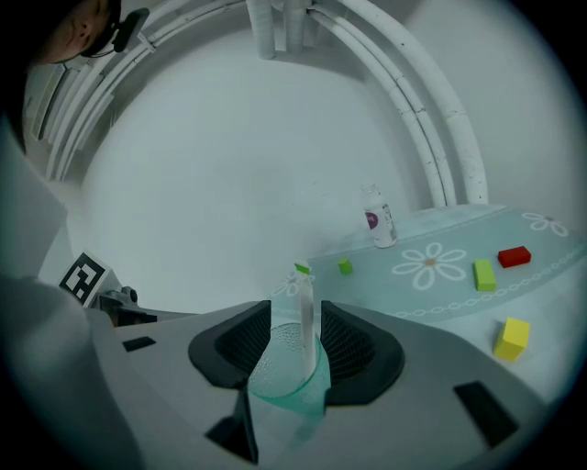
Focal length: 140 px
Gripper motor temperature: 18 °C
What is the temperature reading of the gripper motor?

The gripper motor reads 18 °C.

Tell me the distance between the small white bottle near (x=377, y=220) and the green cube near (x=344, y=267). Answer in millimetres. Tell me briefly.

About 154 millimetres apart.

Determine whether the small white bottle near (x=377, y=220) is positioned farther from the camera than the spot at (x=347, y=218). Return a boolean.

False

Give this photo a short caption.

Gripper over a tabletop scene

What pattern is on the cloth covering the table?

It has white flowers and a chain-like line on a blue-green background.

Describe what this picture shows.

A fisheye view from a gripper shows its two black fingers by a translucent teal cup, with a bottle and colored blocks on a floral cloth in front of a pale wall, and part of a person's face in the top corner.

